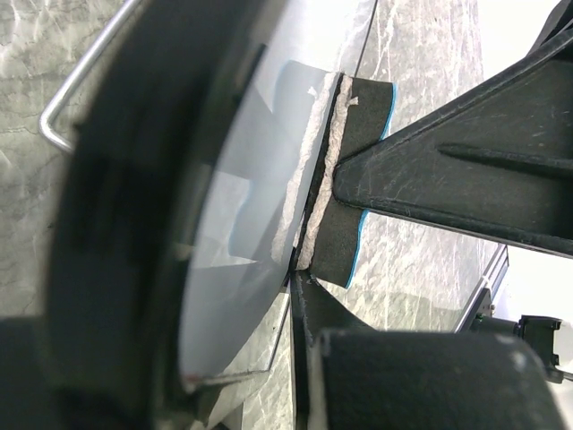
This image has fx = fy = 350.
| point (517, 241) depth value | 103 millimetres |
| the eraser z-depth | 123 millimetres |
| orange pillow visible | nope |
